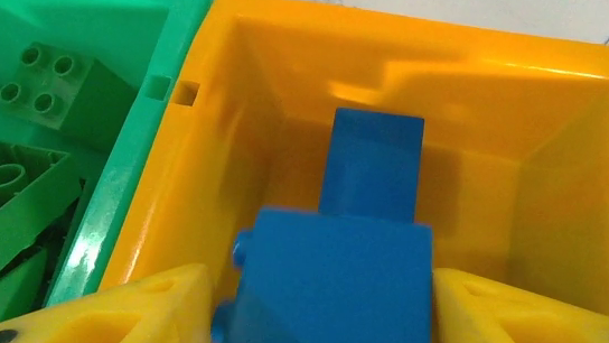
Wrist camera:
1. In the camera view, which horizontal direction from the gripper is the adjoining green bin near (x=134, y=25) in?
left
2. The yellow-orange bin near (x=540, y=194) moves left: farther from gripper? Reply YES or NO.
NO
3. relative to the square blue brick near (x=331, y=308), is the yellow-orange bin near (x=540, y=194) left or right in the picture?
right
